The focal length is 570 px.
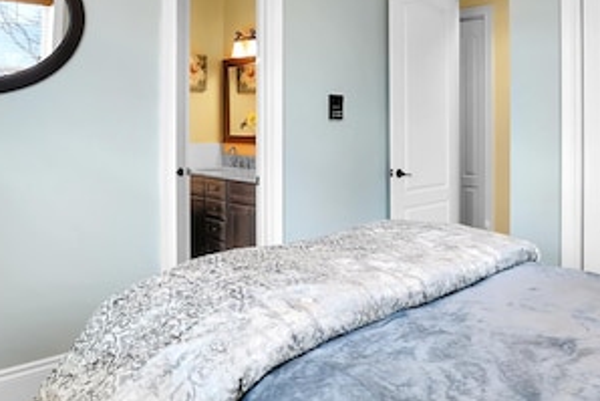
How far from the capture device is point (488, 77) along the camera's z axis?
4.97 m

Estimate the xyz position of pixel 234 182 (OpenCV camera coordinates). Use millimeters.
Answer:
(-451, -152, 4246)

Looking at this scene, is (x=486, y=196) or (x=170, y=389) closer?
(x=170, y=389)

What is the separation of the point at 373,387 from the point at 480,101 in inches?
173

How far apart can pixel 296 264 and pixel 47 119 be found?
1519 mm

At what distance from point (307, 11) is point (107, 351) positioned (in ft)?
8.47

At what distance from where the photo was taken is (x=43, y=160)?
2635 millimetres

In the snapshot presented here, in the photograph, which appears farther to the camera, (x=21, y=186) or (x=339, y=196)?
(x=339, y=196)

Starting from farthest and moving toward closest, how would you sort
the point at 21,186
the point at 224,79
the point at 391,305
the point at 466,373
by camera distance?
the point at 224,79 > the point at 21,186 > the point at 391,305 > the point at 466,373

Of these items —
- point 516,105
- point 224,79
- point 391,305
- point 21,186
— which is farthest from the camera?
point 224,79

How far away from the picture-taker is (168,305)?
1.51 meters

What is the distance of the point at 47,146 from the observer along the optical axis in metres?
2.64

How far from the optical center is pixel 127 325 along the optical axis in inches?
59.8

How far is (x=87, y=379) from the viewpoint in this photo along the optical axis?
149 cm

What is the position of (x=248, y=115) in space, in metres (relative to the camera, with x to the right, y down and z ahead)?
(-0.42, -0.74, 4.94)

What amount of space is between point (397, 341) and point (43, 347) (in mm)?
1933

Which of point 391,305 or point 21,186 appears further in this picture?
point 21,186

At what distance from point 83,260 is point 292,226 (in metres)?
1.22

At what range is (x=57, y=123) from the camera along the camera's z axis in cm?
265

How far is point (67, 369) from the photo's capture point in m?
1.57

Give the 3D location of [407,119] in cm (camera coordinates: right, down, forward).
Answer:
(79, -59, 405)

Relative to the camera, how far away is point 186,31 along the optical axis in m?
4.01

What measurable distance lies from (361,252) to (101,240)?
1.49 metres
